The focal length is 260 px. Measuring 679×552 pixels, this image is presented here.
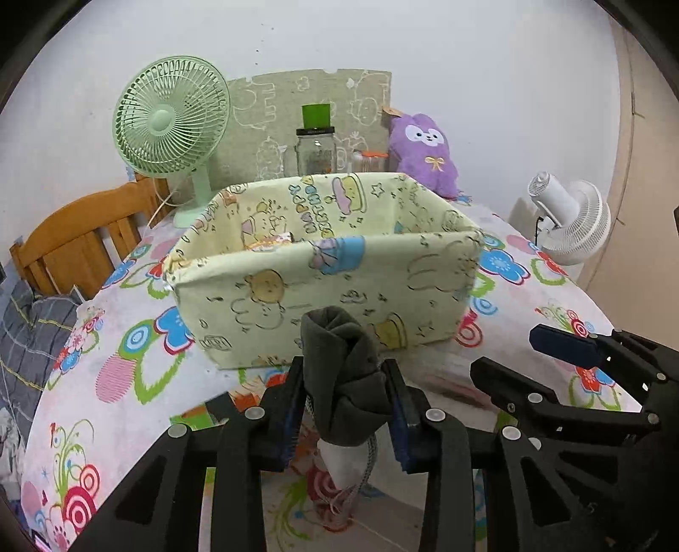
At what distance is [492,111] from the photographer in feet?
1.60

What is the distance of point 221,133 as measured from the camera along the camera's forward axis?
0.33 m

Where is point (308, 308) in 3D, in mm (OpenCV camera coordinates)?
(-20, 7, 153)

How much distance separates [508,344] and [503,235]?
0.815 feet

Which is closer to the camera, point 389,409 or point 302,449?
point 389,409

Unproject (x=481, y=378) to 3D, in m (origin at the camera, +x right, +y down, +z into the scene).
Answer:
(0.074, 0.043, 0.120)

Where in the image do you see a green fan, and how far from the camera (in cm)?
(170, 123), 26.0 cm

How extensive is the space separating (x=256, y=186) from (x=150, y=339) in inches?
7.42

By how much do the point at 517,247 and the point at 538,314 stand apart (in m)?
0.16

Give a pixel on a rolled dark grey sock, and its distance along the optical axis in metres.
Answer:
[340,340], 0.098 metres

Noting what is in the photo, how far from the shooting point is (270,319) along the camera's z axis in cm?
15.2

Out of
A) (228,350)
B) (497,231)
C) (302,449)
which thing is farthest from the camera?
(497,231)

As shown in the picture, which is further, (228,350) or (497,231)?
(497,231)

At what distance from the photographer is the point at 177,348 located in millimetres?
201

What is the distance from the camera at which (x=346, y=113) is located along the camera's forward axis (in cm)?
48.7

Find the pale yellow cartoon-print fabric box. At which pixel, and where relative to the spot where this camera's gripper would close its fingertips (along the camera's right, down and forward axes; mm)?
(323, 297), offset (-11, -34, 18)

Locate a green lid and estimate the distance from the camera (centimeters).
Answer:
(316, 116), 38.1 centimeters

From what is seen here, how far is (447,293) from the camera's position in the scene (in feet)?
0.53

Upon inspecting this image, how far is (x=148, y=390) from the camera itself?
164 millimetres

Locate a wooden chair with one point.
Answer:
(81,238)

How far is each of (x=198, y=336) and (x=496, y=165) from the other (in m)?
0.81

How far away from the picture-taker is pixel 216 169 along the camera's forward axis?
0.52 m
